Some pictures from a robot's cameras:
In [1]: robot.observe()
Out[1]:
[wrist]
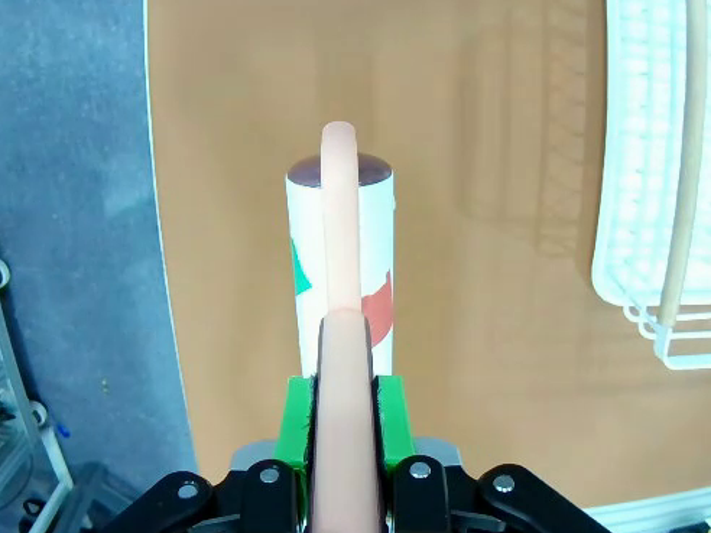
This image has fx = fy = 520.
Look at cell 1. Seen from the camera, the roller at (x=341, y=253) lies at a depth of 15.7 centimetres.
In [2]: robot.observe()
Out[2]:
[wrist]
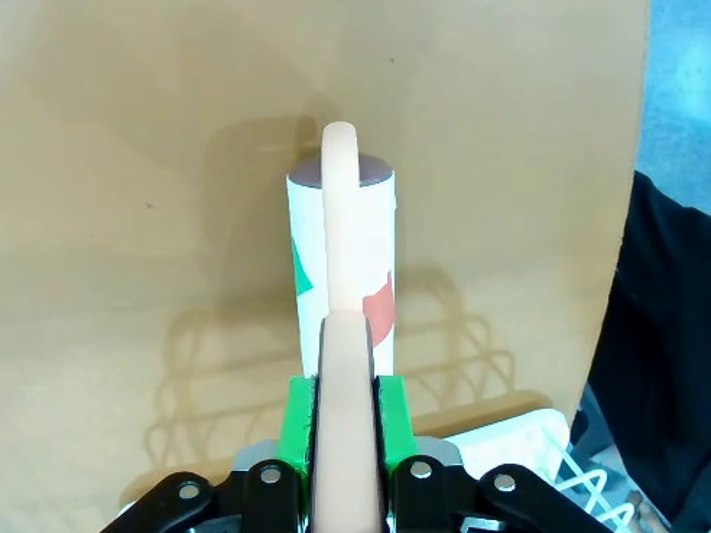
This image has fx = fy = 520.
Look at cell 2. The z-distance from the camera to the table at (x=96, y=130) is 18.8 centimetres.
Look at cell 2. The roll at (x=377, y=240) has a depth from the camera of 17.5 centimetres.
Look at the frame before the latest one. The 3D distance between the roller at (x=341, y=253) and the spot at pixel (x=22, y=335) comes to 150.3 centimetres.
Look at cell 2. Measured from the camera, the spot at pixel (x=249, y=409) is 27.5 centimetres away.
